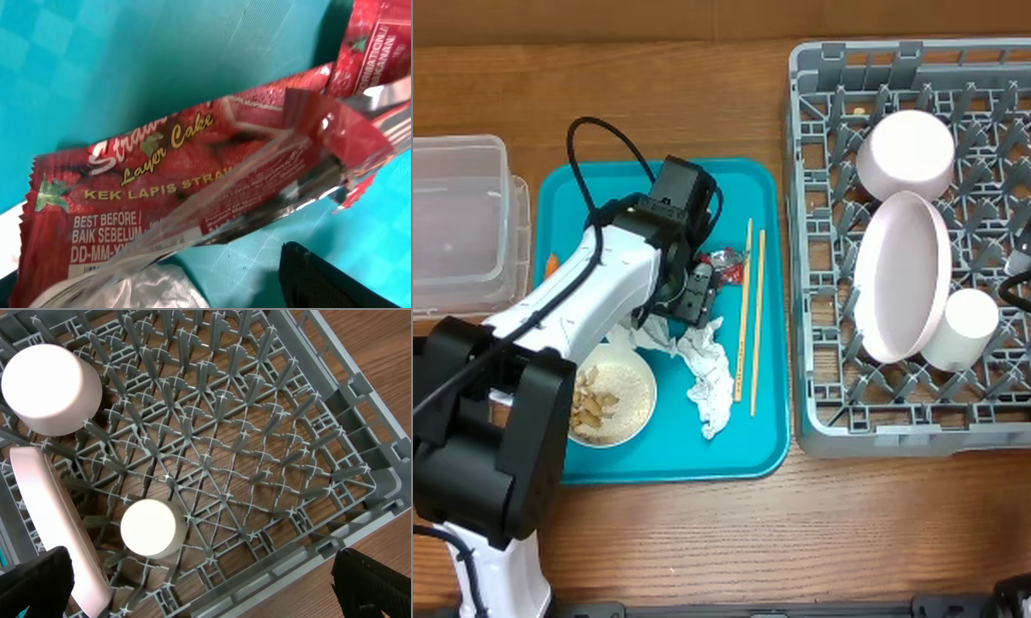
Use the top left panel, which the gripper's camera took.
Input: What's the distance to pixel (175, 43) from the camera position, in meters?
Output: Looks like 0.093 m.
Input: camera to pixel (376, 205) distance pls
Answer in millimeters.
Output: Maybe 108 mm.
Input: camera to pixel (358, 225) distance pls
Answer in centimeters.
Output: Estimated at 11.0 cm.
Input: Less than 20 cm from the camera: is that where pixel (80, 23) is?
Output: Yes.
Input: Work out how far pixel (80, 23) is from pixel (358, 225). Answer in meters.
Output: Looks like 0.125 m.
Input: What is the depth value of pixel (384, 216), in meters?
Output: The camera is 0.109 m from pixel (384, 216).
